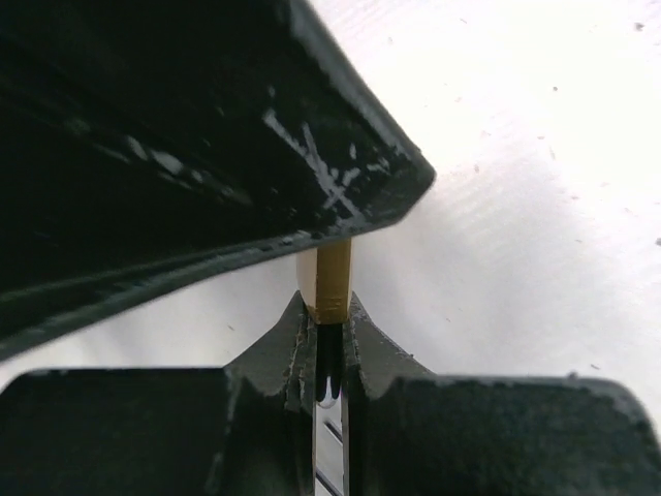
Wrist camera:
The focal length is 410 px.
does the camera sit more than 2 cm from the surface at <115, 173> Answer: Yes.
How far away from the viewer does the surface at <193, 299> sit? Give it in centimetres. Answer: About 18.8 cm.
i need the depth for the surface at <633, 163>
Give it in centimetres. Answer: About 13.4 cm.
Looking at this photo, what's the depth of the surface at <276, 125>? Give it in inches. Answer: About 2.1 in.
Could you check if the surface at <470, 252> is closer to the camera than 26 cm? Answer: Yes.
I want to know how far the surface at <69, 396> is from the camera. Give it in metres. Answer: About 0.033 m.
